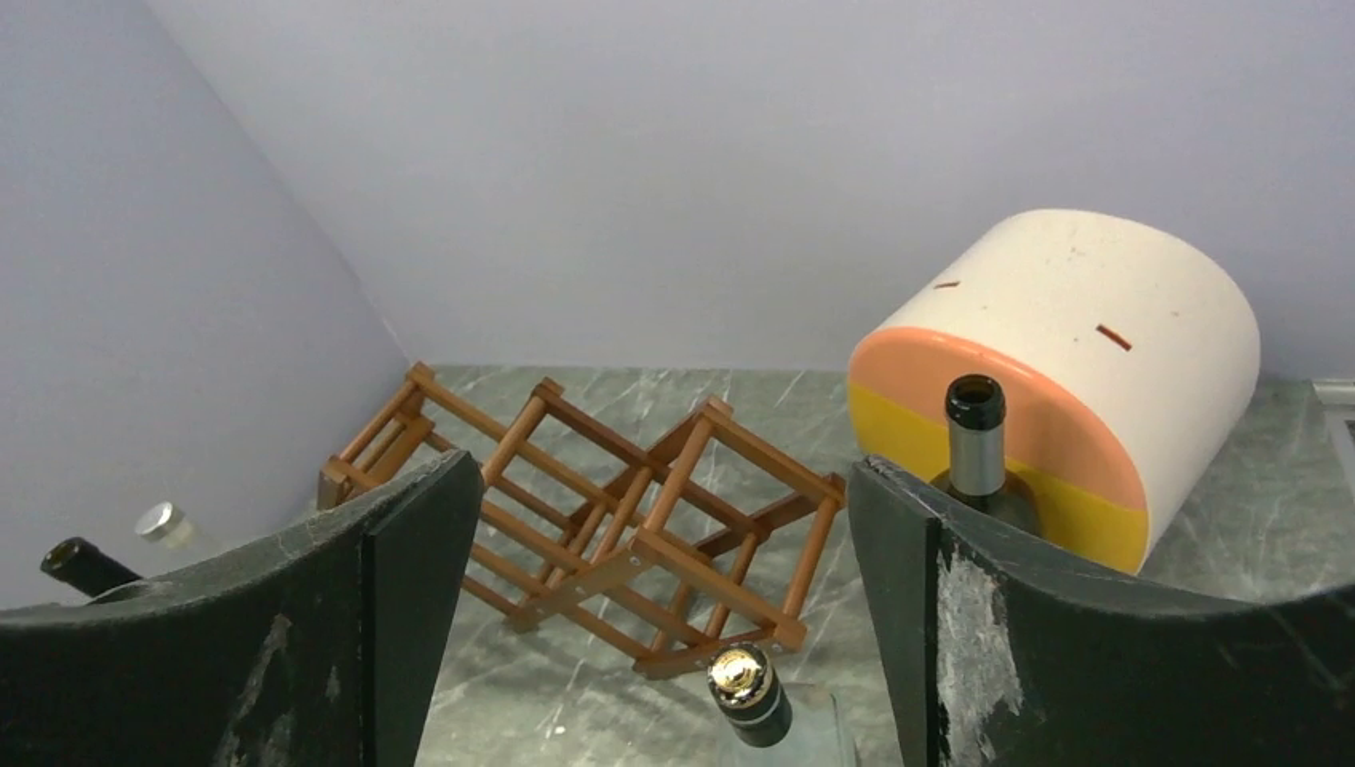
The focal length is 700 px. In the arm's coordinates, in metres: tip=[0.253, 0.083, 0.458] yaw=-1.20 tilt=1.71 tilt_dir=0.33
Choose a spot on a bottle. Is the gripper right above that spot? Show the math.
Bottle: at (975, 483)
Where the gripper would land: below the picture
Error right in the picture ≈ 0.107 m
Error up in the picture ≈ 0.149 m
Picture right, in the arm's axes = (cos(yaw), sin(yaw)) = (cos(-1.20), sin(-1.20)) = (0.362, -0.932)
Picture up, in the arm's axes = (-sin(yaw), cos(yaw)) = (0.932, 0.362)
Move = error right * picture right + error up * picture up = 0.107 * (0.362, -0.932) + 0.149 * (0.932, 0.362) = (0.178, -0.046) m
New position = tip + move = (0.253, 0.083) + (0.178, -0.046) = (0.431, 0.037) m
Distance to move = sqrt(0.178^2 + (-0.046)^2) = 0.184 m
Lined up (within 0.02 m)? 0.184 >= 0.02, so no
